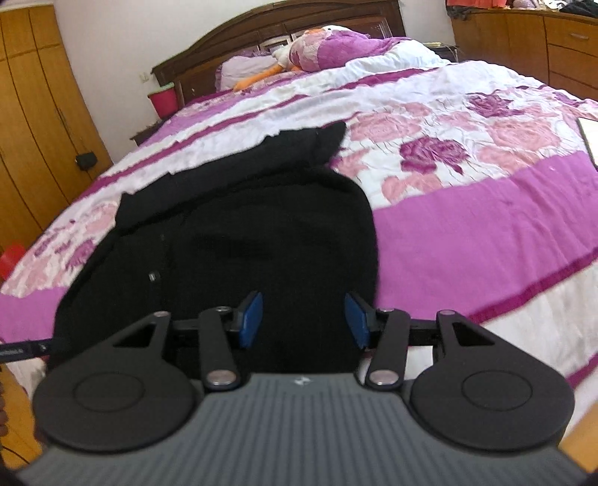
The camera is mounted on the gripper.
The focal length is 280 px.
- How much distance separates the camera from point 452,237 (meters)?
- Looks like 0.204 m.
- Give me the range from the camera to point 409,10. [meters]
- It's about 1.651 m away.
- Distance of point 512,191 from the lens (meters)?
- I'd say 0.221 m.
